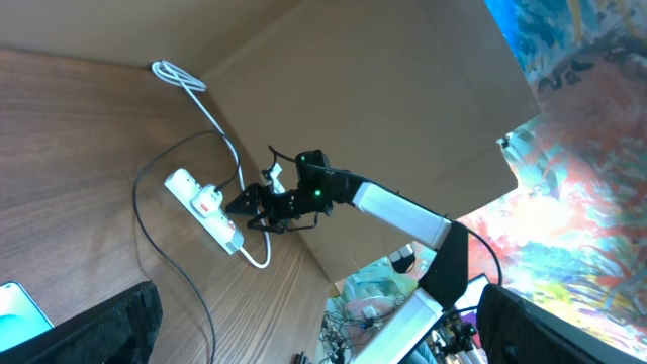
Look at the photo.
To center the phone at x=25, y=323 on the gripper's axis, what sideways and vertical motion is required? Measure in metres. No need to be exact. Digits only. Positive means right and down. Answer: -0.30, 0.20
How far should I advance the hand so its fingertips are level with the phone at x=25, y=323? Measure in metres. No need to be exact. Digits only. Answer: 0.16
